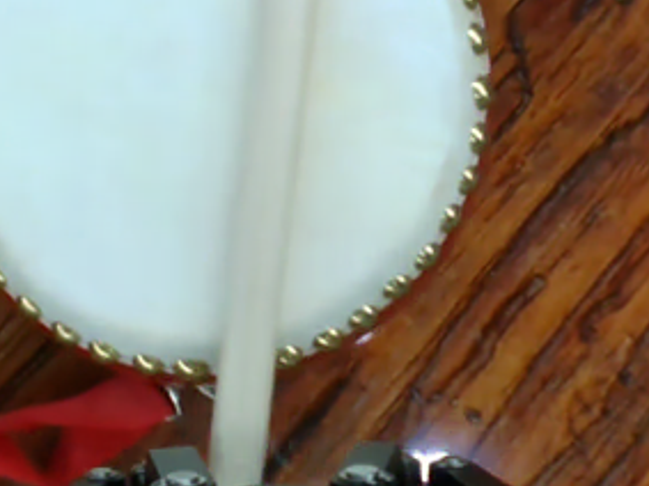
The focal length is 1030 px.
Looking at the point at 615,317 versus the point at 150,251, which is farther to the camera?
the point at 615,317

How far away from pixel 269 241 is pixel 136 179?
0.134 feet

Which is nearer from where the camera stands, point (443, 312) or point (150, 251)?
point (150, 251)

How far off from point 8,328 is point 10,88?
14.3 cm

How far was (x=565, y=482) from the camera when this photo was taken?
1.362 ft

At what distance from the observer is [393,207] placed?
29.3 cm

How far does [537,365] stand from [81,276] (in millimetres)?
200

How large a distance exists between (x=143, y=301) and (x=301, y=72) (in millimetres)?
78

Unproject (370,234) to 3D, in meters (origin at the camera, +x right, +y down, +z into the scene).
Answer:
(0.013, -0.002, 0.294)

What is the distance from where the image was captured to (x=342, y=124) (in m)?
0.290

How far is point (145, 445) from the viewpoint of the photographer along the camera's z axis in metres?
0.402

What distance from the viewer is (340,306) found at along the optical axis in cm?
29.6

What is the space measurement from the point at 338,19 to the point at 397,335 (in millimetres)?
158

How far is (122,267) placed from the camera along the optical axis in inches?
11.32

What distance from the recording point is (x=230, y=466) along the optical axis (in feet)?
0.917

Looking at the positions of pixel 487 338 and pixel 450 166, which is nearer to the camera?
pixel 450 166

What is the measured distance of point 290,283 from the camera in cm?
29.1

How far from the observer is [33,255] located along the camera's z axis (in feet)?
0.940

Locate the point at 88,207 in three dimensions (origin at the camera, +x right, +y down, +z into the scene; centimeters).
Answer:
(-6.6, -1.0, 28.5)

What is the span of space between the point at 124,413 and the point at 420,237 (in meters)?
0.153

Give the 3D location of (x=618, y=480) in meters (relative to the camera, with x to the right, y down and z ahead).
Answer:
(0.114, 0.092, 0.416)
